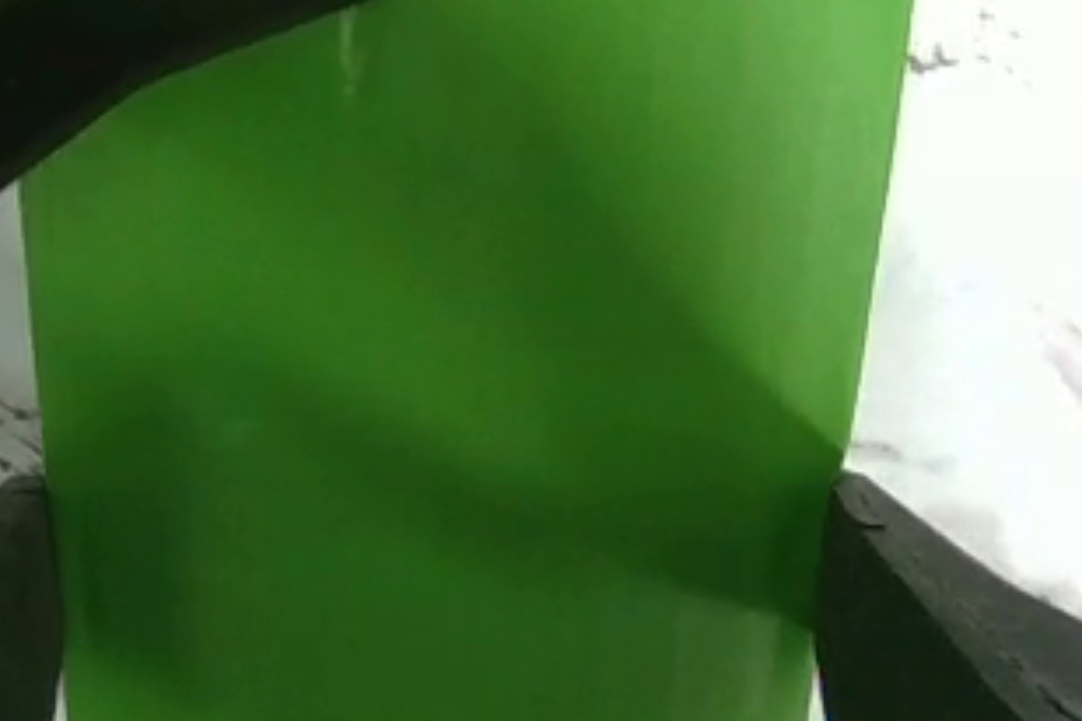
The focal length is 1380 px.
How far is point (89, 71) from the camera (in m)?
0.09
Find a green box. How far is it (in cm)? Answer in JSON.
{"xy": [446, 306], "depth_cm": 13.9}
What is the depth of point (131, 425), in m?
0.14
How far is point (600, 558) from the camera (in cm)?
14.9
